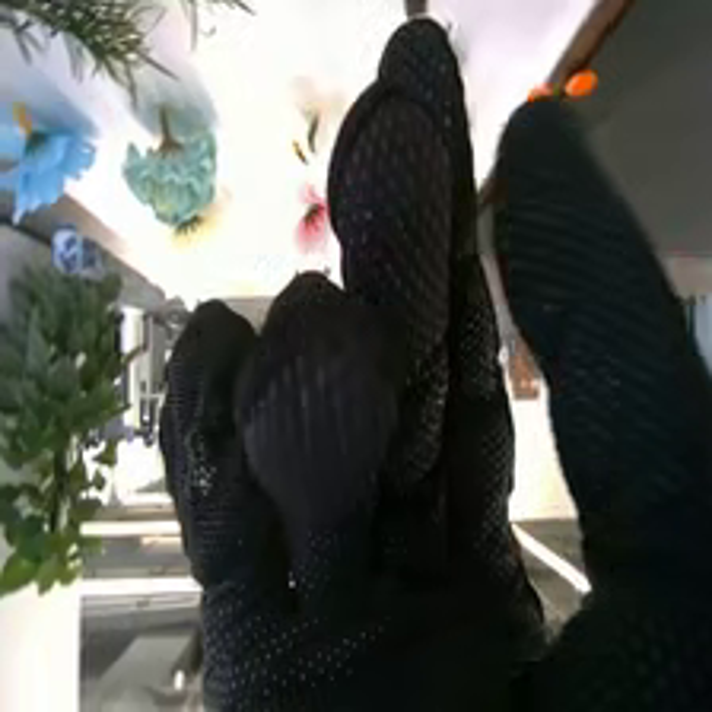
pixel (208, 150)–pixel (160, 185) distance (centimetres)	3
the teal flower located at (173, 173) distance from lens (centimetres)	21
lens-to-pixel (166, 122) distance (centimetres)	20
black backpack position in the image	Not in this picture.
